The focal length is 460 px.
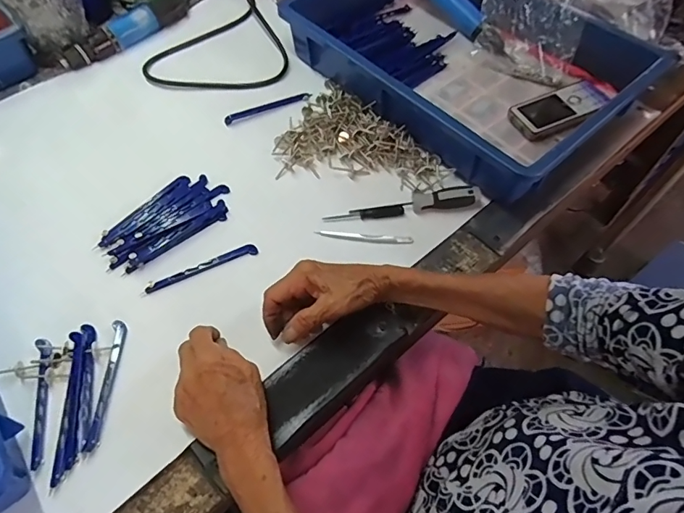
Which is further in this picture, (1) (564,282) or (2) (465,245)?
(2) (465,245)

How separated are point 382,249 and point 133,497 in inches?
12.93

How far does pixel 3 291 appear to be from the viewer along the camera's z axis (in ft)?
1.62

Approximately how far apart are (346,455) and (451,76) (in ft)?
1.71

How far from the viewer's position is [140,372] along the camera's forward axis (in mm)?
432

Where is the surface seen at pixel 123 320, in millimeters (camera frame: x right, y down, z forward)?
(-219, 64, 462)

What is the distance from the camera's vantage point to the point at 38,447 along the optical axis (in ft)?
1.31

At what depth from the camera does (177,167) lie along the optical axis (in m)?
0.59

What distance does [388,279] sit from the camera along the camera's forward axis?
0.43 metres

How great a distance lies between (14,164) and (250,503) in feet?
1.71

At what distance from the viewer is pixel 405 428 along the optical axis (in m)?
0.45

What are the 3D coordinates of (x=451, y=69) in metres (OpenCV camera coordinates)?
(0.158, -0.270, 0.669)

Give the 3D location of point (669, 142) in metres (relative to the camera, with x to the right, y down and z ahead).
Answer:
(0.738, -0.257, 1.045)

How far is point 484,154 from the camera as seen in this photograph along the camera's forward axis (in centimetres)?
48.8

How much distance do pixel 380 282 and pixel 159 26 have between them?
1.961ft

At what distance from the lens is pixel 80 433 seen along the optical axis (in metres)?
0.41

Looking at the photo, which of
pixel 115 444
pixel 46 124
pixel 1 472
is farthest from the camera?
pixel 46 124

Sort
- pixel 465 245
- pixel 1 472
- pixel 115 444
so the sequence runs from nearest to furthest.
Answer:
pixel 1 472 < pixel 115 444 < pixel 465 245

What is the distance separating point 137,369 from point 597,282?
1.384 feet

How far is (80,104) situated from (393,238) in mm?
481

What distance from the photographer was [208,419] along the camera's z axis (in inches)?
14.42

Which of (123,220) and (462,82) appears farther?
(462,82)

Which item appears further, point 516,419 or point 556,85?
point 556,85
